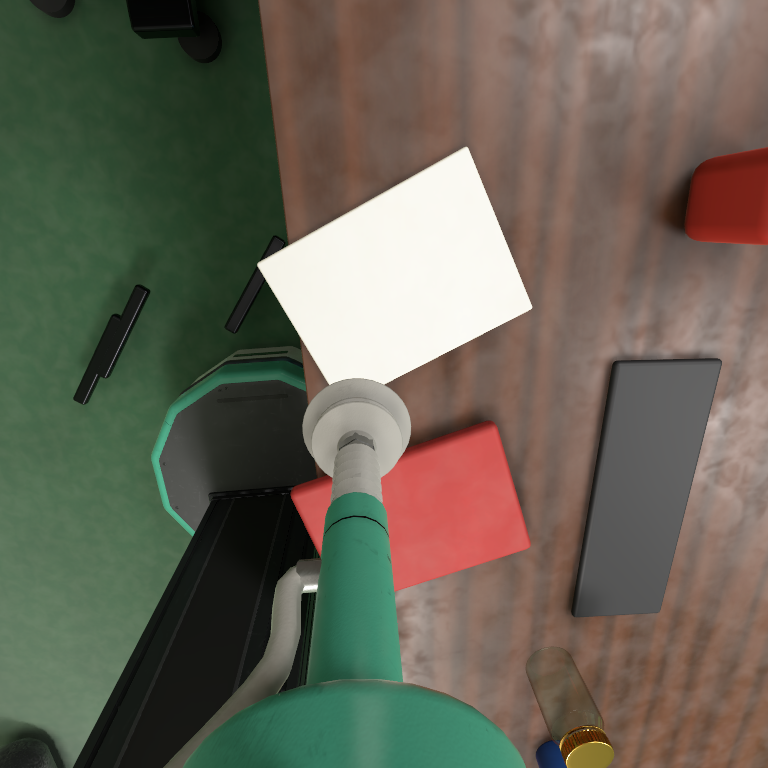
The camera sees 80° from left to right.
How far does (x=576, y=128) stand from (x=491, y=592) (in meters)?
0.57

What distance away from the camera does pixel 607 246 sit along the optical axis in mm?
488

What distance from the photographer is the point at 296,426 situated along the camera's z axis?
3.607ft

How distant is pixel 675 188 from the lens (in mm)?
472

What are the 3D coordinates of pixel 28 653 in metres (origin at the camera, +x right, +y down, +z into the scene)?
(-1.242, 0.942, 1.594)

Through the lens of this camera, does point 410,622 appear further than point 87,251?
No

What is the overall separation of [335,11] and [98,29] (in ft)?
3.20

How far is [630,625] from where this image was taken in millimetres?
672

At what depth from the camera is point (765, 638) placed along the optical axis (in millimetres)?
698

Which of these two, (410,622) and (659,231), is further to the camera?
(410,622)

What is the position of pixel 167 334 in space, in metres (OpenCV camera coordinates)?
(-0.596, -0.136, 1.256)

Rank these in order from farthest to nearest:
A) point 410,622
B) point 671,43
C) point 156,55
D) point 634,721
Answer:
point 156,55
point 634,721
point 410,622
point 671,43

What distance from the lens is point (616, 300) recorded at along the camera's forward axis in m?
0.51

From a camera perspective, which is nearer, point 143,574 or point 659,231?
point 659,231

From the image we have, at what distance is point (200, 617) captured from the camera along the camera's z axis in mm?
787

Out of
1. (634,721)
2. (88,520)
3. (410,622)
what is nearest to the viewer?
(410,622)

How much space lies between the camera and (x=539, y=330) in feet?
1.69

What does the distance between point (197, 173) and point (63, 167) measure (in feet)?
1.04

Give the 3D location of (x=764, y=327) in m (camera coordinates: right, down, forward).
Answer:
(0.441, -0.066, 0.529)

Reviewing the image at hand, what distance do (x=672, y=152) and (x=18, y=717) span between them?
2.53 metres

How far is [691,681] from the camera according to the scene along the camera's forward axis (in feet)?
2.36

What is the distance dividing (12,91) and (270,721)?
148.7cm

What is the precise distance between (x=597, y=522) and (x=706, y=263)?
334 millimetres
